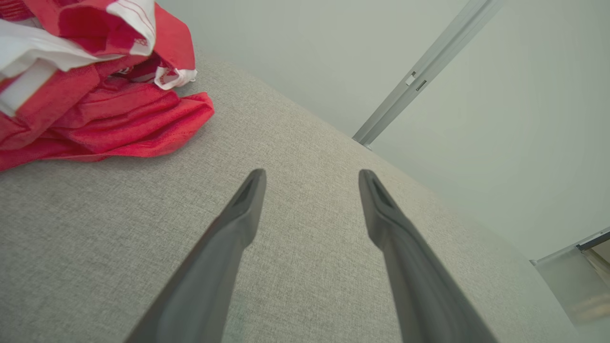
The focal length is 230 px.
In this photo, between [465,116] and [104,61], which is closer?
[104,61]

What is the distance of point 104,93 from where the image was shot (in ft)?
0.50

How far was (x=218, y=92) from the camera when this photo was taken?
1.001ft

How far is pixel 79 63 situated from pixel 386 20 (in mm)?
631

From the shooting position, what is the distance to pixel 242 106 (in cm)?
31.0

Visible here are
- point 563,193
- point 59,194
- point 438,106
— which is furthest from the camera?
point 563,193

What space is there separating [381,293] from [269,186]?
150 millimetres

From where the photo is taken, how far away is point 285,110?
373 millimetres

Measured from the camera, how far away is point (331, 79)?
0.67m

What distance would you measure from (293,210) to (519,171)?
899 millimetres

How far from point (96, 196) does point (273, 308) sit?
14.7 cm

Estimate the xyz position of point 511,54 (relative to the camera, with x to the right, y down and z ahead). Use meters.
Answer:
(0.538, -0.285, 0.576)

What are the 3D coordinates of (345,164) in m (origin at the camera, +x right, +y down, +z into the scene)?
(0.061, 0.001, 0.347)

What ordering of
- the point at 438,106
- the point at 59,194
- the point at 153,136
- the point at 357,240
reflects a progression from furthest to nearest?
the point at 438,106 > the point at 357,240 > the point at 153,136 > the point at 59,194

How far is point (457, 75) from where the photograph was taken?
0.63 meters

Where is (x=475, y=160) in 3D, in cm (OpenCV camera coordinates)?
(56.8, -1.0, 75.6)

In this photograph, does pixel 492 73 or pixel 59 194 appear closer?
pixel 59 194

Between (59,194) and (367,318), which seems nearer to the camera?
(59,194)

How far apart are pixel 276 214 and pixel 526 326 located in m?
0.42

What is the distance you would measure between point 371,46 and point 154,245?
648 millimetres

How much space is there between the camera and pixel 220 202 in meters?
0.20

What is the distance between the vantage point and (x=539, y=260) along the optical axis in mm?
959

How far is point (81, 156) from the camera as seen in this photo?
15.4cm
